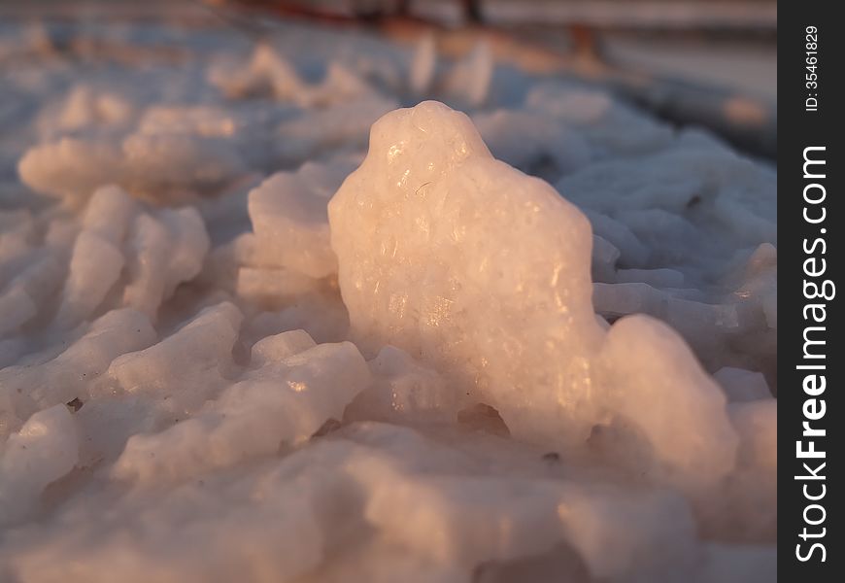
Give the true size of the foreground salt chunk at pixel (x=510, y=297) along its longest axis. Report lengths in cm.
~12 centimetres
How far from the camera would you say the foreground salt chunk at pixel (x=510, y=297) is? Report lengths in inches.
~11 inches
